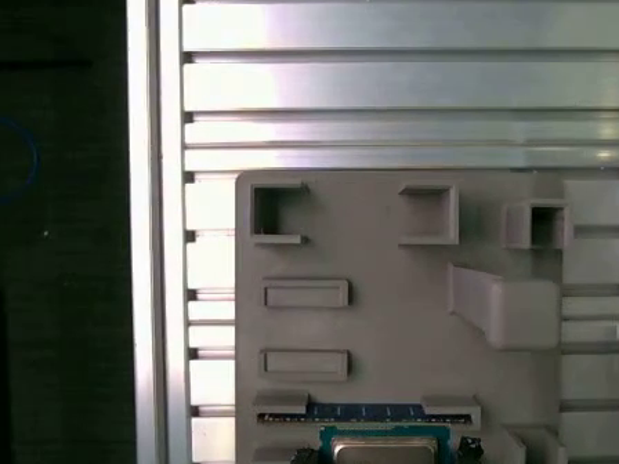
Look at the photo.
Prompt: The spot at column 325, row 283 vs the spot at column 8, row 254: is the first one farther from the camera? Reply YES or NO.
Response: NO.

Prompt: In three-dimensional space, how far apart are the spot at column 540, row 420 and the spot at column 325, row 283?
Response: About 17.3 centimeters.

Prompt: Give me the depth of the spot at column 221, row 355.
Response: About 37.7 centimeters.

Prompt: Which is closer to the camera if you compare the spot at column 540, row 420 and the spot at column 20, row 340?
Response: The spot at column 540, row 420.

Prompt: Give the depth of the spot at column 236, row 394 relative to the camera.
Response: About 36.8 centimeters.

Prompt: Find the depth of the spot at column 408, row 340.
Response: About 36.0 centimeters.

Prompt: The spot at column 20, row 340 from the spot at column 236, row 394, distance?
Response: About 109.6 centimeters.

